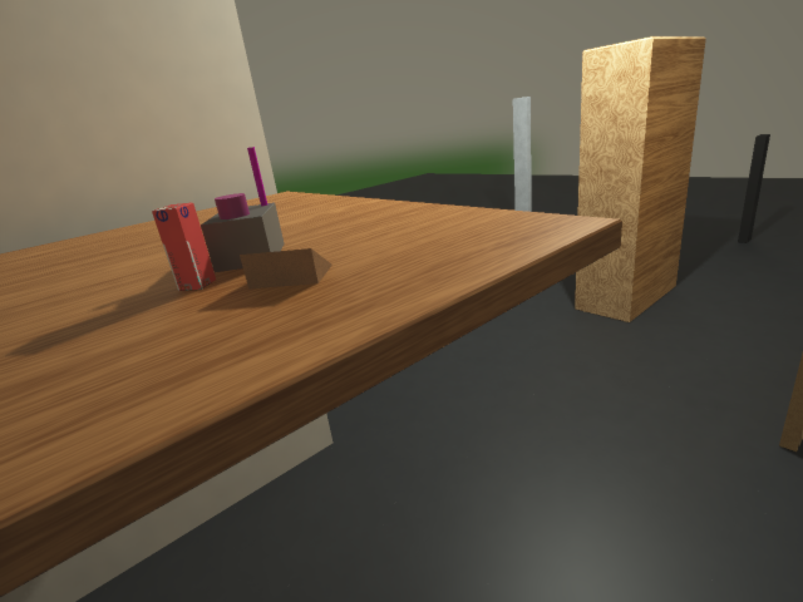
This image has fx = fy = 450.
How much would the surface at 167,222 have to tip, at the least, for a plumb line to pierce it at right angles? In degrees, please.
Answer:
90 deg.
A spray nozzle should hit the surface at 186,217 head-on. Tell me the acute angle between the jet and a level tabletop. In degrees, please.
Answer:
1 deg.
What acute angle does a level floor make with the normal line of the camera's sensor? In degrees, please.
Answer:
22 deg.
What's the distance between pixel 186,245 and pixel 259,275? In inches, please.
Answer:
2.6 inches.
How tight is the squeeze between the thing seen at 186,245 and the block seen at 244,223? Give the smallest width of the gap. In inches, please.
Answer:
0.9 inches.
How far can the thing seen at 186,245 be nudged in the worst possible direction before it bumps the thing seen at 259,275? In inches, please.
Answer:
1.8 inches.
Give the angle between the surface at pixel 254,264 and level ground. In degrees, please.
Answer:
90 deg.
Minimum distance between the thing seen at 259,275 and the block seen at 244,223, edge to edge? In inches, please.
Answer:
0.7 inches.
